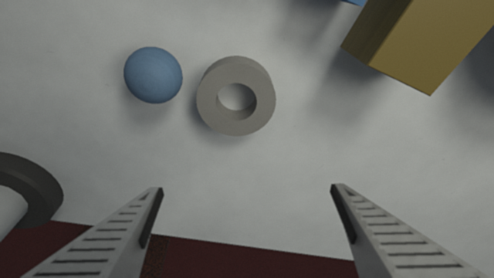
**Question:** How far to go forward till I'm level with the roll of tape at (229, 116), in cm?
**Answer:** 10.7 cm.

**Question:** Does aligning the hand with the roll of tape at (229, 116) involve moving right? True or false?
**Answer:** False.

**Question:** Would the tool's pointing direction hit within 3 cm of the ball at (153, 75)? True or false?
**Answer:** False.

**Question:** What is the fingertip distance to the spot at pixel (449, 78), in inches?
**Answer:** 8.3 in.

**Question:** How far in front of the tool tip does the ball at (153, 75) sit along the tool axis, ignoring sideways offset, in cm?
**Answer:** 8.3 cm.

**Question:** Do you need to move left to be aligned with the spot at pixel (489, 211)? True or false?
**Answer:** False.

